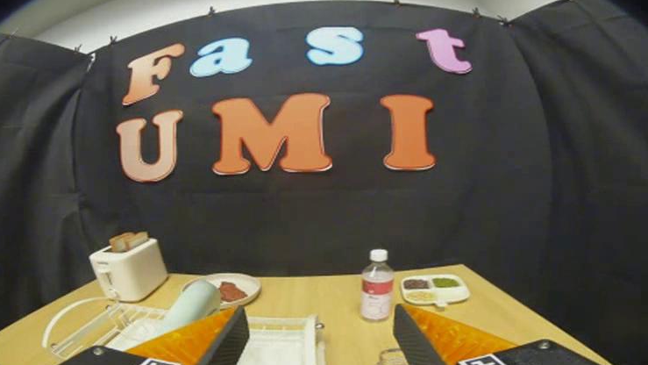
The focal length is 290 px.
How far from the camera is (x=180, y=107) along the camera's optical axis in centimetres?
78.4

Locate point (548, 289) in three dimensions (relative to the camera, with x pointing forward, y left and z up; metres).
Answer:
(0.705, -0.795, -0.392)

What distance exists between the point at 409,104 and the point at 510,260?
638 millimetres

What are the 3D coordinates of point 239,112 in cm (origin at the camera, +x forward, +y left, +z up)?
(77.3, 23.5, 23.2)

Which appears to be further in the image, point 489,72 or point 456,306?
point 489,72

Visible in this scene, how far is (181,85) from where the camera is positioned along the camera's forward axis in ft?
2.57

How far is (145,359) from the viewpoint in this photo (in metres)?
0.07

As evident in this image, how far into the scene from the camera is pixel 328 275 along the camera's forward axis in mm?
779

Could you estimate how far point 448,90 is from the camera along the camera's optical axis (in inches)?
30.01

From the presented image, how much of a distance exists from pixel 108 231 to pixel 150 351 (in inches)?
40.25

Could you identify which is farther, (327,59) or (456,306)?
(327,59)

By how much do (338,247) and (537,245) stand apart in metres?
0.68

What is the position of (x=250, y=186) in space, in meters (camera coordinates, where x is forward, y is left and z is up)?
(0.777, 0.203, -0.010)

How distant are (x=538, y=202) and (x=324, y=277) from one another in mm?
737

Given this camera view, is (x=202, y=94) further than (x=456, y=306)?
Yes

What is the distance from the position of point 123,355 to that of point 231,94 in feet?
2.71

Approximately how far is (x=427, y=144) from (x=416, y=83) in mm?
208

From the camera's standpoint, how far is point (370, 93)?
2.507ft

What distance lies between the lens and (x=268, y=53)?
771mm

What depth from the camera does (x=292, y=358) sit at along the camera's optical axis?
0.37 metres

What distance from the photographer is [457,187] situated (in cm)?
76.8
